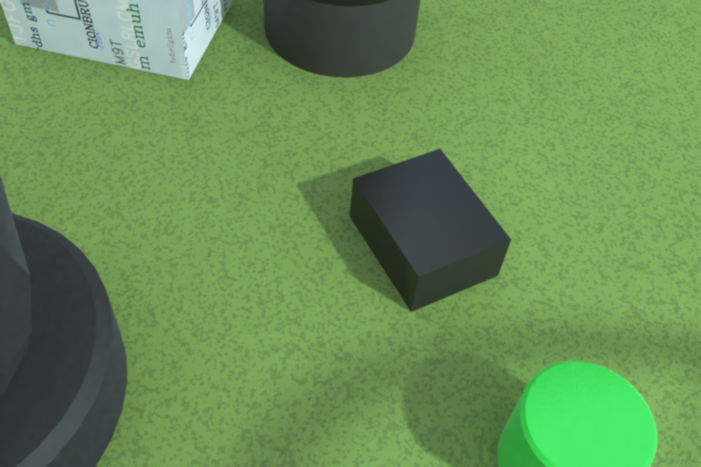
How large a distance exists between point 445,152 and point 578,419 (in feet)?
0.480

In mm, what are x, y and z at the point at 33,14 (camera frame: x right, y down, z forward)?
(-143, -99, 346)

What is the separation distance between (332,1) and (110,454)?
203 millimetres

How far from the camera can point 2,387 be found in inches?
8.59

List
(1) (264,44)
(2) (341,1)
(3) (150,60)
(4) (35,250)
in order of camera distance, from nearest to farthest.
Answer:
(4) (35,250), (2) (341,1), (3) (150,60), (1) (264,44)

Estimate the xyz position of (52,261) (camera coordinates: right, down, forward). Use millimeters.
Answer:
(-96, 9, 248)

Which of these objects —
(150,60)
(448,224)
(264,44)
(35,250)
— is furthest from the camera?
(264,44)

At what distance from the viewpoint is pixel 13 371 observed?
0.223 meters

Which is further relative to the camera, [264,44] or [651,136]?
[264,44]

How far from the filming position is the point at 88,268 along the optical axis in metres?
0.250

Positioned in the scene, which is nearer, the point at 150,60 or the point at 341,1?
the point at 341,1

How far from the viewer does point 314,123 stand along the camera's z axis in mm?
344

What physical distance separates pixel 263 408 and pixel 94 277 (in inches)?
2.78

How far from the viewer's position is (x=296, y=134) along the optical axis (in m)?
0.339

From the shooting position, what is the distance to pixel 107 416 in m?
0.238

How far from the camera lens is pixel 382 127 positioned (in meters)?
0.345

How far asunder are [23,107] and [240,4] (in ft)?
0.397

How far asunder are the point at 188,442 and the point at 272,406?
29mm

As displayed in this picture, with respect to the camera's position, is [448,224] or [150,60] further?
[150,60]

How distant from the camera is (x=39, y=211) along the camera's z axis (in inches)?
11.98

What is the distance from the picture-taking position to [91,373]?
0.226 meters

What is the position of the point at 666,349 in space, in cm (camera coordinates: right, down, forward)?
(11.6, 4.3, 28.2)

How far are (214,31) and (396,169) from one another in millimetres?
137
